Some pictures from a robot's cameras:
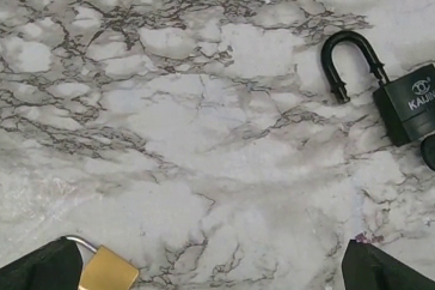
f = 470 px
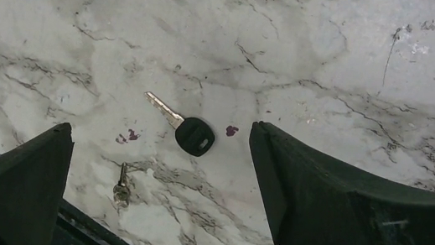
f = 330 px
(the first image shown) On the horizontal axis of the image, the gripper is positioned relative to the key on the left.
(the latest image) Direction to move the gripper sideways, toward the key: left.
